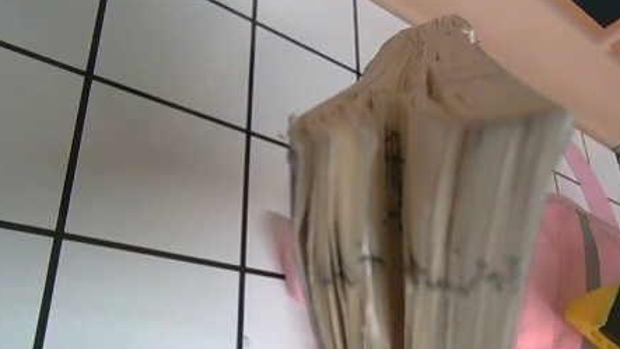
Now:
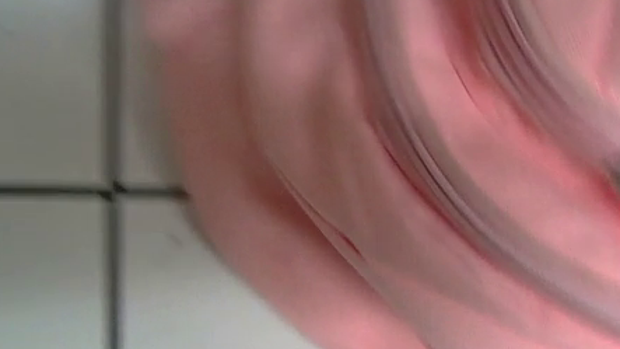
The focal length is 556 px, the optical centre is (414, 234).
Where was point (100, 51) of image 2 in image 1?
[31, 326]
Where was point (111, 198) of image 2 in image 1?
out of view
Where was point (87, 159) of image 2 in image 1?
out of view
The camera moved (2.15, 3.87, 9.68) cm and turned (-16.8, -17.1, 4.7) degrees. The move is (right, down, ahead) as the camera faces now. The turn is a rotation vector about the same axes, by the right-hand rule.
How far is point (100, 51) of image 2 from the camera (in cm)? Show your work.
Same point in image 1: (31, 326)
Lens distortion: small
Corrected for the turn = (31, 326) rotated by (16.8, 17.1, -4.7) degrees = (243, 180)
Disparity in x = 243 - 100 = 143 px
Pixels from centre = 243 - 414 = -171 px
Depth = (focal length * move right - pixels from centre * move ahead) / disparity = (556 * 2.15 - (-171) * 9.68) / 143 = (1195.4 - (-1655.28)) / 143 = 2850.68 / 143 = 19.9 cm
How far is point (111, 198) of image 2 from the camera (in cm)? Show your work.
Same point in image 1: out of view, so can't triangulate
Depth: about 19.4 cm
